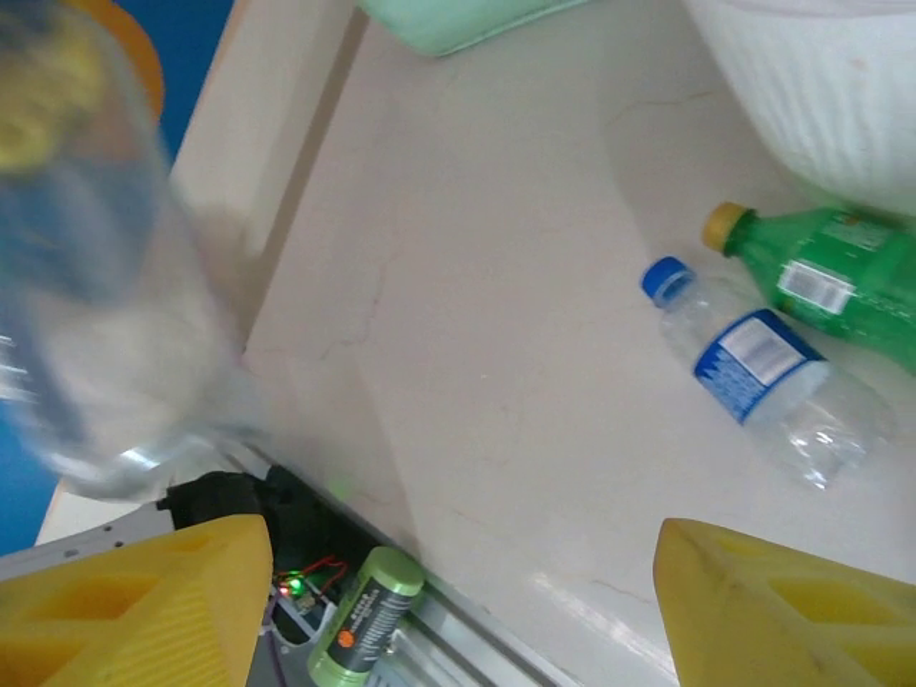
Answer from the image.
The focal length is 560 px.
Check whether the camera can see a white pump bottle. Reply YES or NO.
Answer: NO
